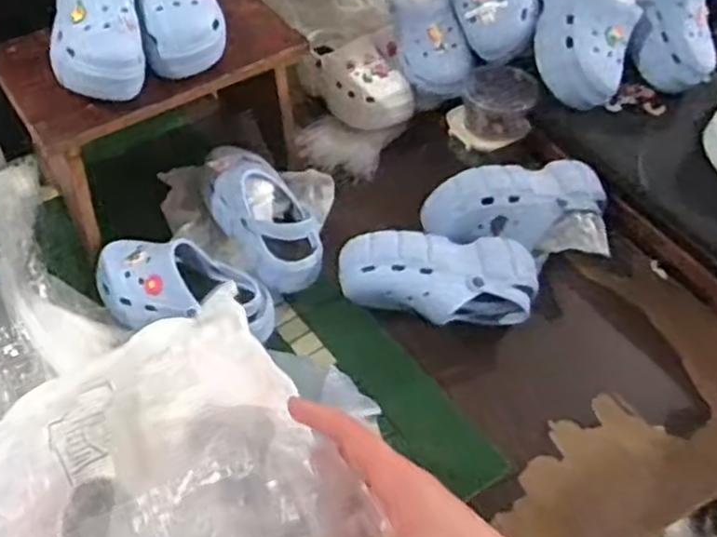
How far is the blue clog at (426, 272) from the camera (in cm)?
102.3
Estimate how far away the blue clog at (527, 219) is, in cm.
110.2
